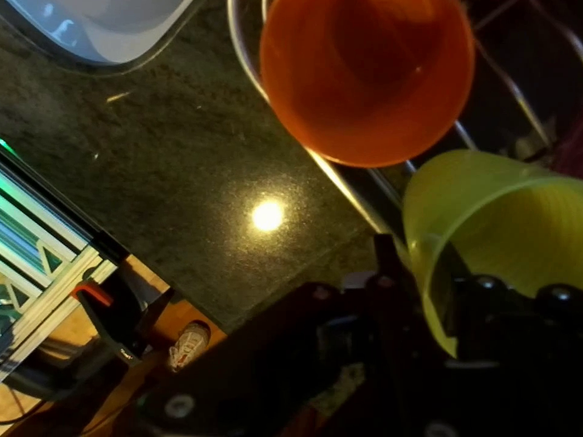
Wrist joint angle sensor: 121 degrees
In the actual world, the orange cup at (361, 79) is how far from the spot at (308, 170) (inches)?
Answer: 4.5
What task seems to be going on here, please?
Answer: The gripper seems to be picking up a cup from the rack or placing one into it.
Which is farther away in this picture, the spot at (337, 150) or the orange cup at (361, 79)?
Answer: orange cup at (361, 79)
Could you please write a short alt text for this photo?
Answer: A robot gripper's view of brightly coloured cups in a wire rack on a dark countertop.
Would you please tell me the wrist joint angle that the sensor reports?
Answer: The sensor reports a wrist joint angle of 121 degrees.
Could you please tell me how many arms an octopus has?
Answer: An octopus has eight arms.
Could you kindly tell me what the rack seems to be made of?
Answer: It seems to be made of shiny metal wire.
